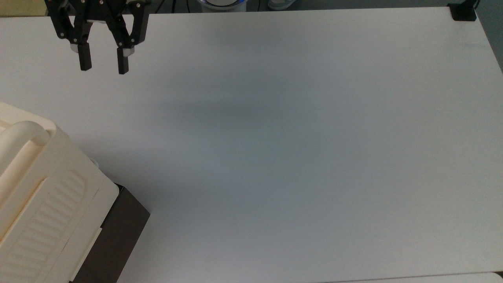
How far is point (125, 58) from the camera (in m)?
0.509
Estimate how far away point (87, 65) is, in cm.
52.3
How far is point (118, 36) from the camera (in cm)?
49.0
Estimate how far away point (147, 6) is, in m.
0.487
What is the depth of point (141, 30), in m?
0.503
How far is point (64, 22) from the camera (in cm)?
49.1
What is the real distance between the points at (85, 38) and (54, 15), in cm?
4.7
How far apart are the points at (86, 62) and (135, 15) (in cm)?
11.1
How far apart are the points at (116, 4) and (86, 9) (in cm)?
4.3
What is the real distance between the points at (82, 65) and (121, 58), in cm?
6.2
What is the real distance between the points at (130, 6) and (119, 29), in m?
0.034
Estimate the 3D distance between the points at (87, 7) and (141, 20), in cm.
7.3
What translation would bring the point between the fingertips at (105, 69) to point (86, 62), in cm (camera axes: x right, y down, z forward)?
-2.6, -1.0, -0.6
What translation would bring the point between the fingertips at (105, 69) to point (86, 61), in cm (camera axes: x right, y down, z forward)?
-2.6, -1.0, -0.6
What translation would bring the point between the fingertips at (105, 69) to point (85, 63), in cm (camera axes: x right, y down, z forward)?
-2.6, -0.8, -0.9
